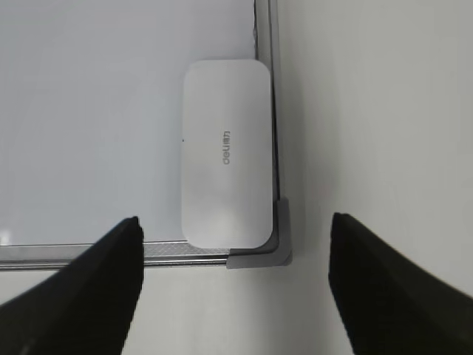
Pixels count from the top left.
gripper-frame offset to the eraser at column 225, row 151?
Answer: Left 0.4 centimetres; down 2.2 centimetres; forward 13.0 centimetres.
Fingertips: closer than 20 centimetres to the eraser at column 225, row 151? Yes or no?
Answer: Yes.
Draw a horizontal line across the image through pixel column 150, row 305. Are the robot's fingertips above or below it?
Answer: Above.
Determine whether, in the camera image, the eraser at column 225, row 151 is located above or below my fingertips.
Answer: Above.
